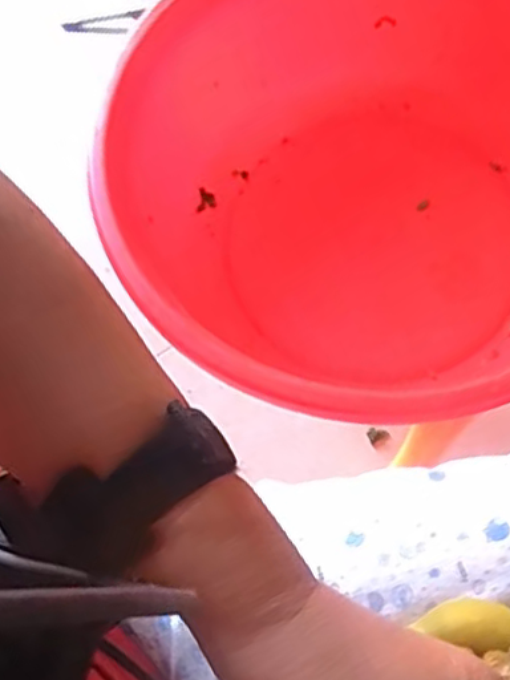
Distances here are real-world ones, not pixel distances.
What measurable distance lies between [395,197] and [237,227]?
0.124m

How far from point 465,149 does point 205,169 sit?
20.5 cm

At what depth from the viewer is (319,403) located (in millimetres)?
441

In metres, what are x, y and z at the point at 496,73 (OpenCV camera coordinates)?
(0.184, -0.196, 0.616)

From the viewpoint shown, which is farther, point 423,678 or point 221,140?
point 221,140

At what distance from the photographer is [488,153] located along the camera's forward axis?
63.6 centimetres

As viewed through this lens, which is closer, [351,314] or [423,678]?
[423,678]

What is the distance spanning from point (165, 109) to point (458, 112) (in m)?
0.226

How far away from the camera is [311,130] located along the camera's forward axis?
65.4 centimetres

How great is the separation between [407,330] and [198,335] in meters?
0.187

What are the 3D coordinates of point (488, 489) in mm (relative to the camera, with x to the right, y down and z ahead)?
(112, 71, 359)

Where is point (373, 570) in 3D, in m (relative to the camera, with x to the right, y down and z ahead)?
(0.056, 0.109, 0.355)

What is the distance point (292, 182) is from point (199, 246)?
0.300 ft

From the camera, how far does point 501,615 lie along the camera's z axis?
32.0 cm

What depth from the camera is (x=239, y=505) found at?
0.824 ft

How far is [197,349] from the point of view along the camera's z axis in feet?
1.518

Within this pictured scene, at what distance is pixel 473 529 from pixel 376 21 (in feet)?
1.398

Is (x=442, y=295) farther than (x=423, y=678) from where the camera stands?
Yes

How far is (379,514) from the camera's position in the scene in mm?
373

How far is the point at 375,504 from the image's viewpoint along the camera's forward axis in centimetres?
38.3

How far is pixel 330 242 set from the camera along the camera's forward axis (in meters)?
0.618
